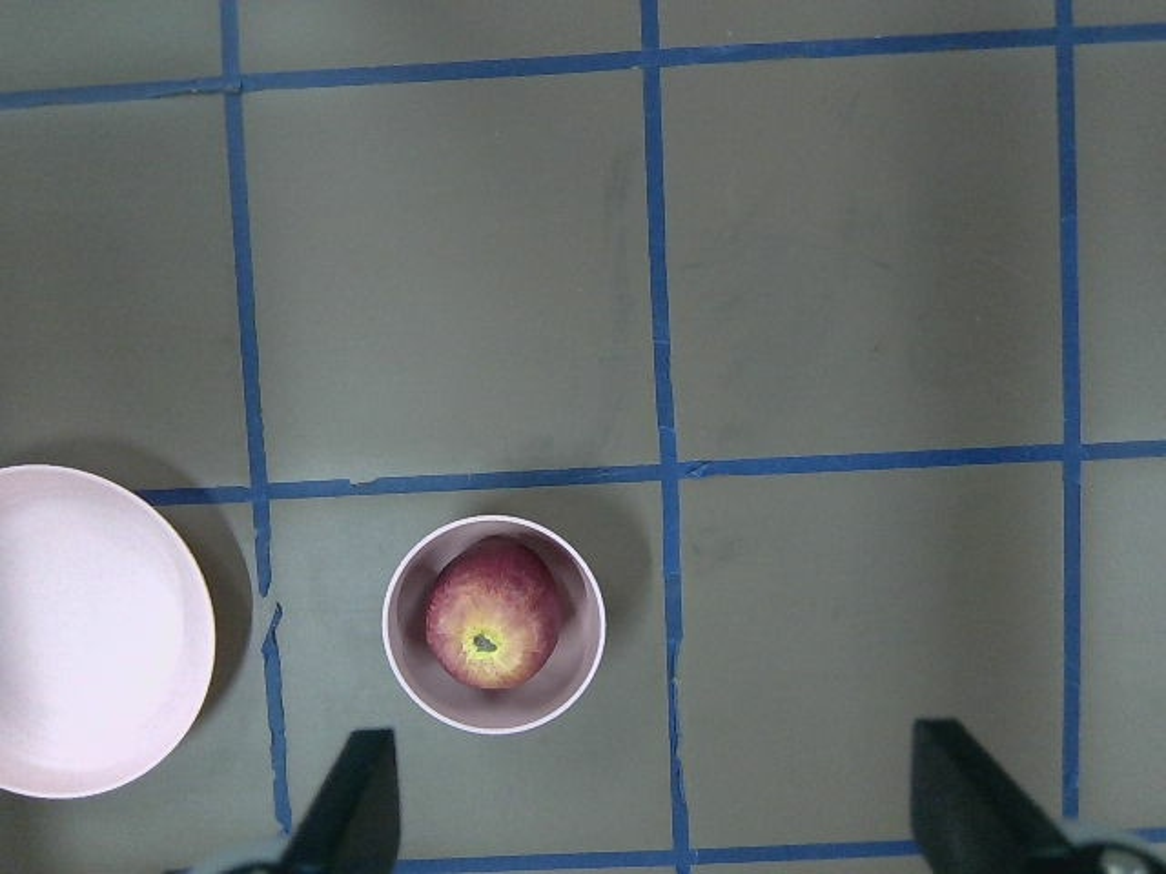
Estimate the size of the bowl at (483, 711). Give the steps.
Actual size: about 12.0 cm
Opposite edges: (383, 624), (605, 624)
Apparent size = 605 - 383 = 222 px
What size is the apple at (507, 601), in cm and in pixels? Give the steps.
Actual size: about 7.4 cm
Opposite edges: (444, 665), (544, 565)
Apparent size = sqrt((544 - 444)^2 + (665 - 565)^2) = 141 px
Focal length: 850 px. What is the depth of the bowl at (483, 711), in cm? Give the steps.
Depth = focal length * actual size / apparent size = 850 * 12.0 / 222 = 45.9 cm
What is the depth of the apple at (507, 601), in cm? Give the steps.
Depth = focal length * actual size / apparent size = 850 * 7.4 / 141 = 44.6 cm
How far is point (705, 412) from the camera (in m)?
0.495
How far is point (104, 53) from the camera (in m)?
0.487
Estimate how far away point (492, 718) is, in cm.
46.9
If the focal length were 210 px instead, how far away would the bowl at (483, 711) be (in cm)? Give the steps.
Depth = focal length * actual size / apparent size = 210 * 12.0 / 222 = 11.4 cm
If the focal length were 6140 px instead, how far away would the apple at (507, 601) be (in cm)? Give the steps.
Depth = focal length * actual size / apparent size = 6140 * 7.4 / 141 = 322.2 cm
